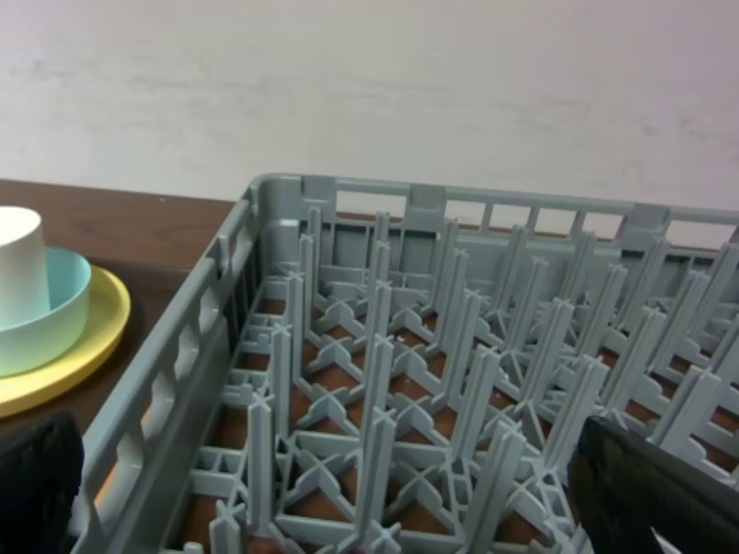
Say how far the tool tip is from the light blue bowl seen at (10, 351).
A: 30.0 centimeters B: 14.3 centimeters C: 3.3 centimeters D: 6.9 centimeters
A
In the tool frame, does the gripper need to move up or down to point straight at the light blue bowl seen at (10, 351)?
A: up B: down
B
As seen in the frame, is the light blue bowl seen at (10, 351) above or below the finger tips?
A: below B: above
B
